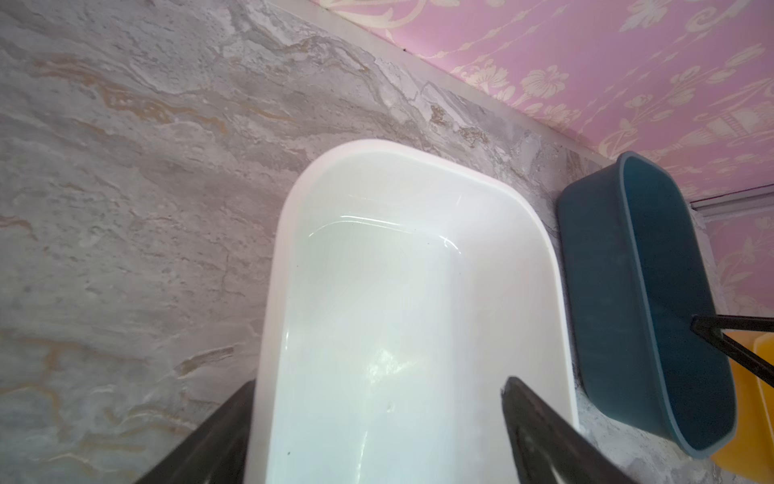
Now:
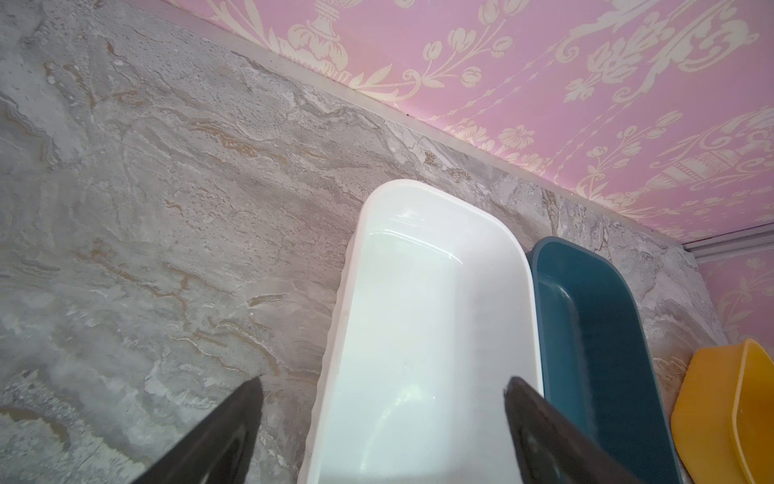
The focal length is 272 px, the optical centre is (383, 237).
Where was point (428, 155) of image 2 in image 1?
[435, 110]
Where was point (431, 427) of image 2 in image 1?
[450, 483]
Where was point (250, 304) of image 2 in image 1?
[181, 371]
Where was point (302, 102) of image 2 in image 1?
[246, 26]
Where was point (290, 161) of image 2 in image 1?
[233, 128]
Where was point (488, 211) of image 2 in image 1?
[508, 184]
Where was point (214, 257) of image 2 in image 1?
[107, 306]
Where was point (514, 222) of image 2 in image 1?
[537, 196]
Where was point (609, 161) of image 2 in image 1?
[648, 114]
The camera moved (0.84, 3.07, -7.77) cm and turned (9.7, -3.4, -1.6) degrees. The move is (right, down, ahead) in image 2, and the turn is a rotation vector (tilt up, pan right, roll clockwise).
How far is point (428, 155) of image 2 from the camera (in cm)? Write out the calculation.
Match in image 1: (435, 110)
Lens distortion: small, but non-square pixels can throw off triangulation
Estimated depth ≈ 32.8 cm
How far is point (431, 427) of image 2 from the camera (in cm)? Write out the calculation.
Match in image 1: (450, 483)
Lens distortion: small, but non-square pixels can throw off triangulation
Estimated depth ≈ 22.1 cm
